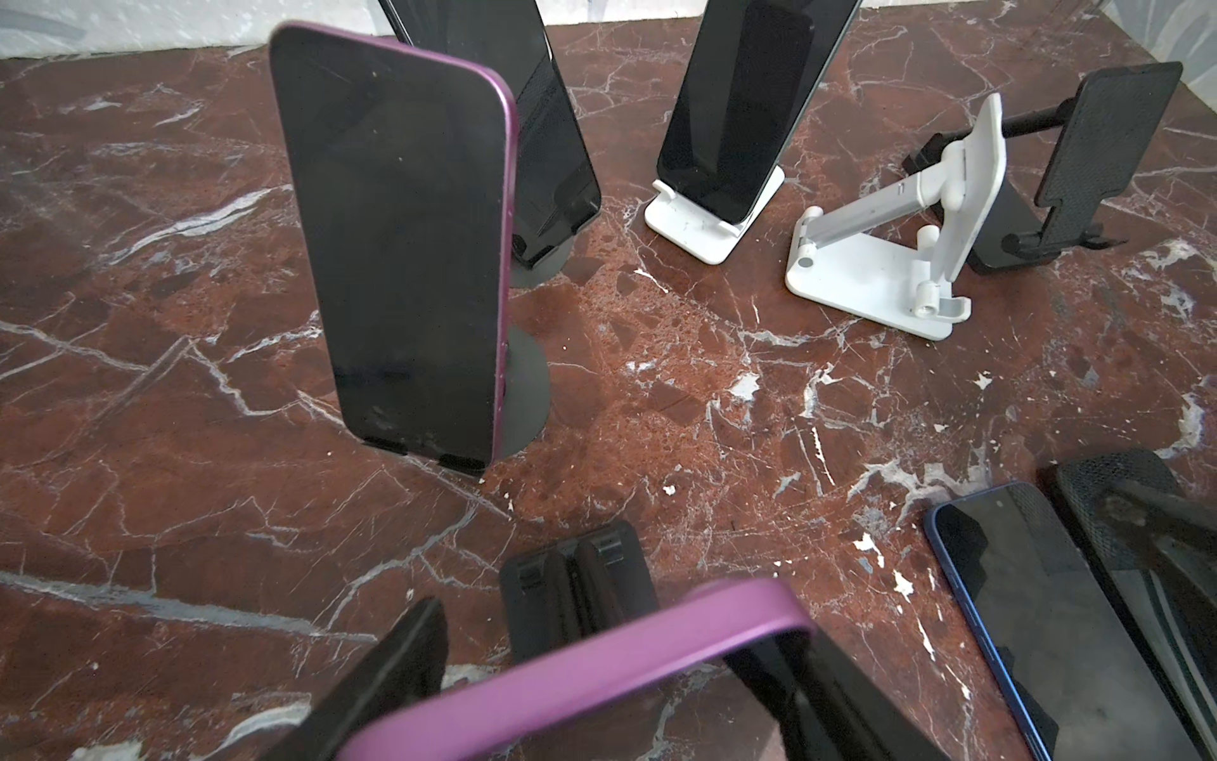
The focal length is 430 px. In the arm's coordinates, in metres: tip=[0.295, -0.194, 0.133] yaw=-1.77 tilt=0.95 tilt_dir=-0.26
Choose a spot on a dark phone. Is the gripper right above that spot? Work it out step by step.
Dark phone: pixel (767, 43)
Where the gripper would land: (606, 619)
Offset right in the picture ≈ 0.085 m
Offset up in the picture ≈ 0.247 m
Picture right, in the arm's axes = (cos(yaw), sin(yaw)) = (cos(-1.77), sin(-1.77)) = (-0.198, -0.980)
Picture up, in the arm's axes = (-sin(yaw), cos(yaw)) = (0.980, -0.198)
Move = offset right · picture right + offset up · picture up = 0.085 · (-0.198, -0.980) + 0.247 · (0.980, -0.198) = (0.225, -0.132) m
Target = tip + move = (0.295, -0.194) + (0.225, -0.132) = (0.520, -0.326) m
Distance to move = √(0.225² + (-0.132)²) = 0.261 m
Lined up (within 0.02 m)? 0.261 ≥ 0.02, so no
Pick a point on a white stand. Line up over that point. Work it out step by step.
White stand: pixel (868, 276)
Where the gripper would land: (606, 619)
Offset right in the picture ≈ 0.190 m
Offset up in the picture ≈ 0.192 m
Picture right, in the arm's axes = (cos(yaw), sin(yaw)) = (cos(-1.77), sin(-1.77)) = (-0.198, -0.980)
Picture up, in the arm's axes = (-sin(yaw), cos(yaw)) = (0.980, -0.198)
Move = offset right · picture right + offset up · picture up = 0.190 · (-0.198, -0.980) + 0.192 · (0.980, -0.198) = (0.151, -0.224) m
Target = tip + move = (0.295, -0.194) + (0.151, -0.224) = (0.446, -0.418) m
Distance to move = √(0.151² + (-0.224)²) = 0.270 m
Lined up to begin with (within 0.02 m)? 0.270 ≥ 0.02, so no
